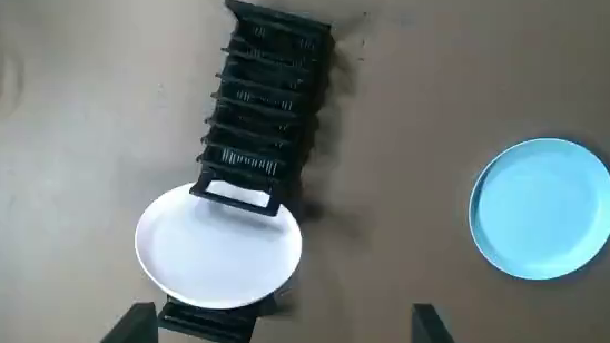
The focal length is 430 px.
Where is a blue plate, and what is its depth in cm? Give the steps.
Pixel: (543, 199)
Opposite edges: (543, 138), (543, 278)
Size in pixels = 278 - 138 = 140 px
Actual size: about 18.4 cm
Depth = focal length * actual size / size in pixels = 430 * 18.4 / 140 = 56.5 cm
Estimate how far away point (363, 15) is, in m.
0.53
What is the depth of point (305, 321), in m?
0.60
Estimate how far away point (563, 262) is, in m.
0.56
